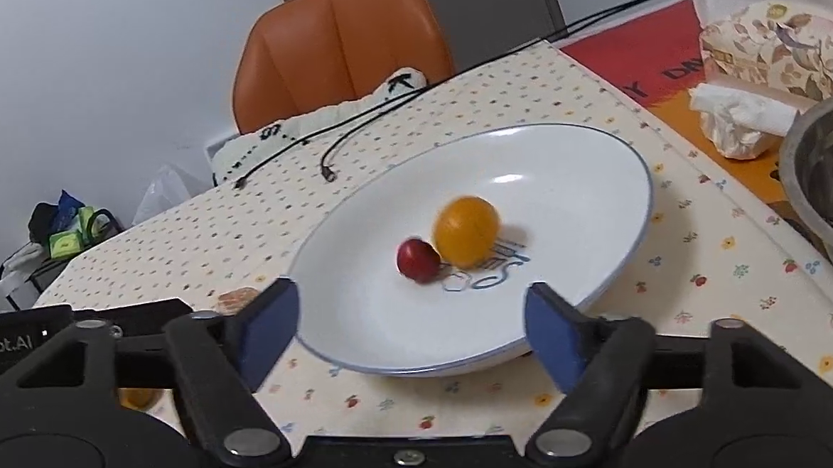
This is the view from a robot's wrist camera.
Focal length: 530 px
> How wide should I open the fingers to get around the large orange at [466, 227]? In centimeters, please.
Around 3.3 centimeters
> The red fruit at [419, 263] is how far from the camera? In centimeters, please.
Around 28.9 centimeters
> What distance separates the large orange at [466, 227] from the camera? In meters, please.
Around 0.277 meters
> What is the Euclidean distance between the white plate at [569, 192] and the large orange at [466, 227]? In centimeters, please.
Around 6.9 centimeters
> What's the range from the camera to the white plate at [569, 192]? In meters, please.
Around 0.300 meters
